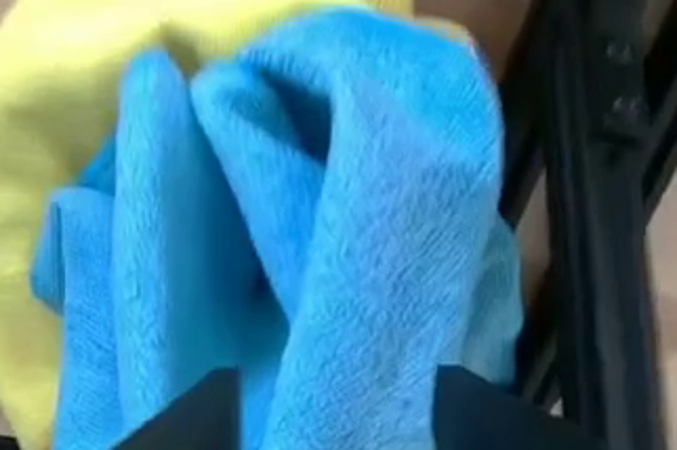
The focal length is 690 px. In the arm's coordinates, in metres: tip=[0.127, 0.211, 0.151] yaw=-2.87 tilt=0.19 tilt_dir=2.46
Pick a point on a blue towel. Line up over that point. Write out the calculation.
Blue towel: pixel (312, 257)
Going straight down, the gripper lands at: (310, 271)
Error right in the image ≈ 0.001 m
Error up in the image ≈ 0.002 m
Image right, in the arm's axes = (cos(yaw), sin(yaw)) = (cos(-2.87), sin(-2.87)) = (-0.963, -0.268)
Image up, in the arm's axes = (-sin(yaw), cos(yaw)) = (0.268, -0.963)
Move = error right × image right + error up × image up = 0.001 × (-0.963, -0.268) + 0.002 × (0.268, -0.963) = (0.000, -0.002) m
Target = tip + move = (0.127, 0.211) + (0.000, -0.002) = (0.127, 0.209) m
Distance to move = √(0.000² + (-0.002)²) = 0.002 m
Lined up before moving (within 0.02 m)? 0.002 < 0.02, so yes
